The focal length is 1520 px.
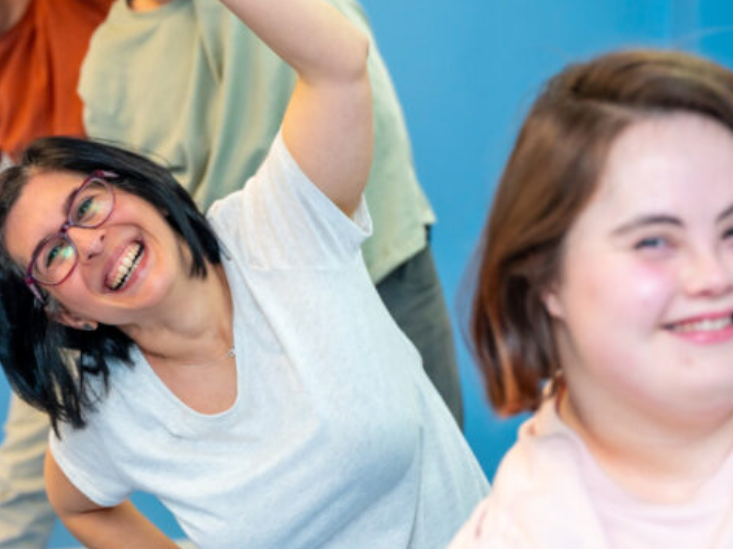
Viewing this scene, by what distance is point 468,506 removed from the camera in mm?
1766

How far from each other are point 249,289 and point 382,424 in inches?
8.7

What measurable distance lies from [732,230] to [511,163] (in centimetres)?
19

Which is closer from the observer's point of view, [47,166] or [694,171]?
[694,171]

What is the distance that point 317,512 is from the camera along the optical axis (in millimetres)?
1661

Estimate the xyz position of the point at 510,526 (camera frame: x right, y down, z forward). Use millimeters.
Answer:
(110, 193, 1177)

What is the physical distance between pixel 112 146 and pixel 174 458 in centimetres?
37

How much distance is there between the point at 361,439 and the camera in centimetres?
163

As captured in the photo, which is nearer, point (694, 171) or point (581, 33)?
point (694, 171)

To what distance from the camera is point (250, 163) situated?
2.35 metres

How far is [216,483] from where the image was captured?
1695 mm

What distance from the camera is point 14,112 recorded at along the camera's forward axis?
293 centimetres

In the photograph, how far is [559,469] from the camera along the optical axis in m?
1.18

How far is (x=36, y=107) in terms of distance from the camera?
113 inches

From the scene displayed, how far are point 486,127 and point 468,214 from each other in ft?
0.71

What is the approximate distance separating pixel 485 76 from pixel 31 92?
121cm

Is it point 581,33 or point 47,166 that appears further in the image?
point 581,33

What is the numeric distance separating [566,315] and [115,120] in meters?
1.47

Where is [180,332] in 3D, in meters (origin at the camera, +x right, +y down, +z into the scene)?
(-0.21, 0.06, 1.70)

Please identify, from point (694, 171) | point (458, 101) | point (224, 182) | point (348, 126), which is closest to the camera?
point (694, 171)

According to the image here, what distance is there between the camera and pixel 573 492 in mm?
1153

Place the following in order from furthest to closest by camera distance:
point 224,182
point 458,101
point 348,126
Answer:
1. point 458,101
2. point 224,182
3. point 348,126

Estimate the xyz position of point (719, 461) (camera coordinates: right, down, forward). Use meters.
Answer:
(0.27, 0.14, 1.16)
